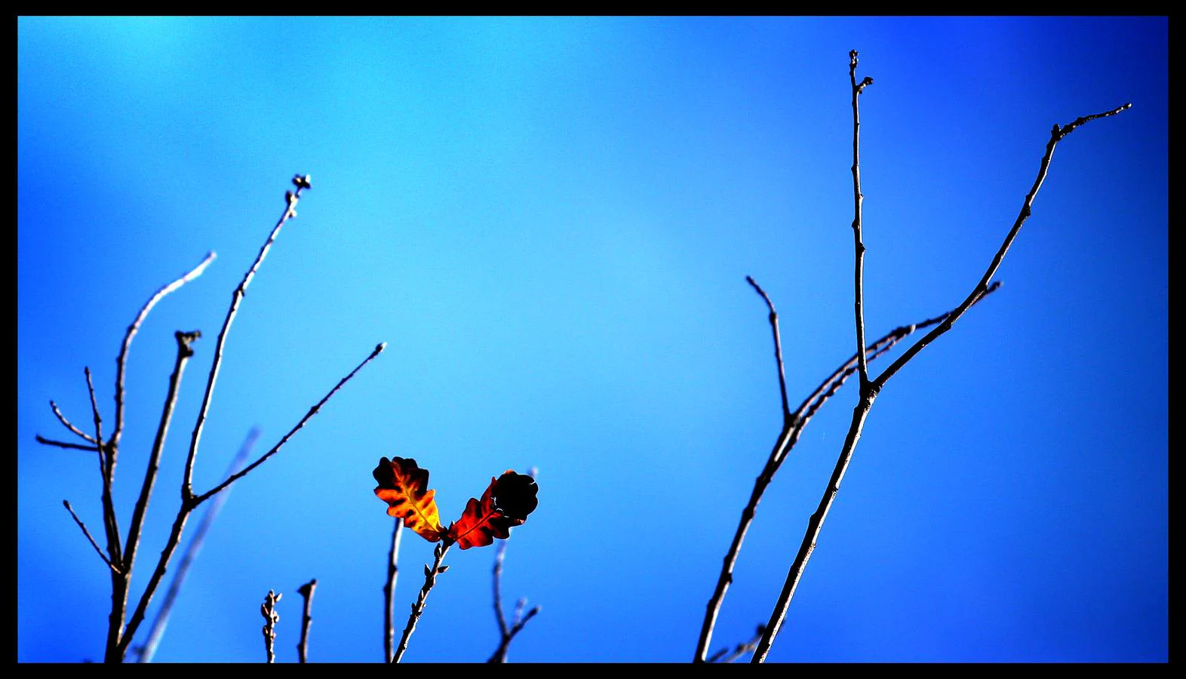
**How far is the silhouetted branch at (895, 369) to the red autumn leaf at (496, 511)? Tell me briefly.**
Approximately 28.9 cm.

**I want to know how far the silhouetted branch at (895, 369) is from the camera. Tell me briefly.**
Estimated at 49.0 cm.

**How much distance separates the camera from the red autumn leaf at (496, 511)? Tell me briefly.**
Looks like 54.8 cm.

